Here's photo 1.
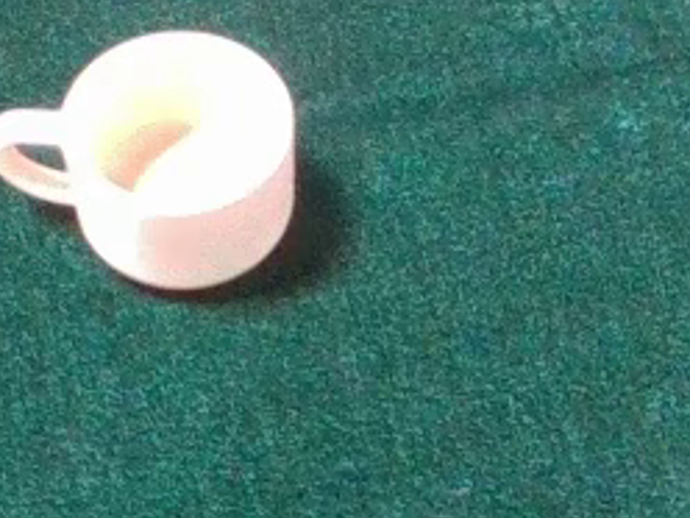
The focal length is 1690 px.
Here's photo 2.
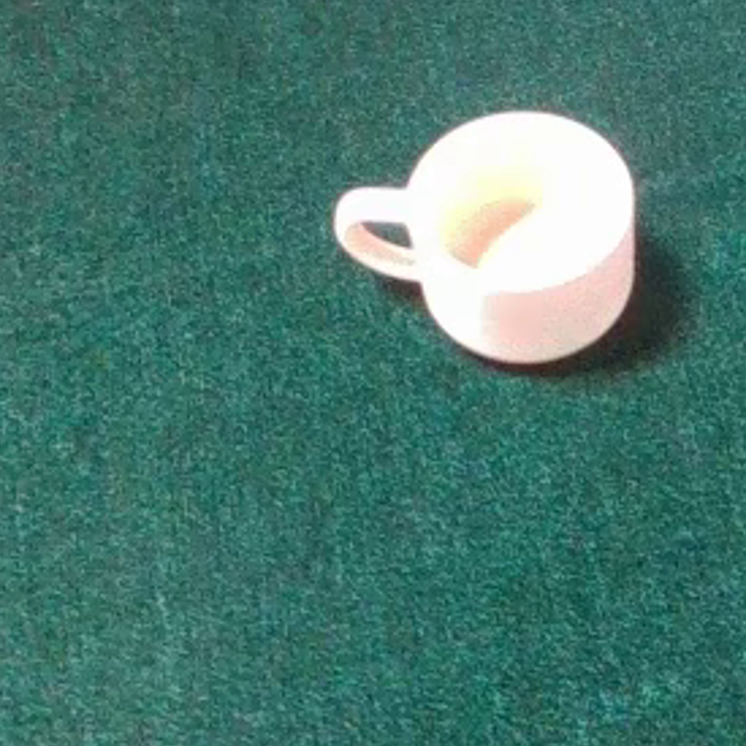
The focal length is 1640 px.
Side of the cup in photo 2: right.
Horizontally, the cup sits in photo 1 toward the left.
